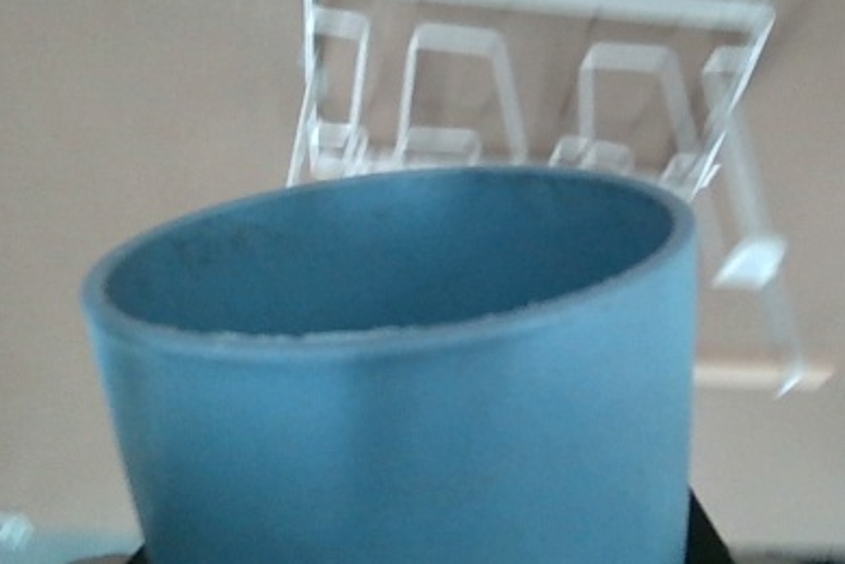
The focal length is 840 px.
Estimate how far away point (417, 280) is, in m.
0.156
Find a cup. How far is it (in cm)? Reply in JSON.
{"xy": [412, 419], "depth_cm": 8.3}
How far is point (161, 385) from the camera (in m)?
0.088
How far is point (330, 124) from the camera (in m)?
0.472
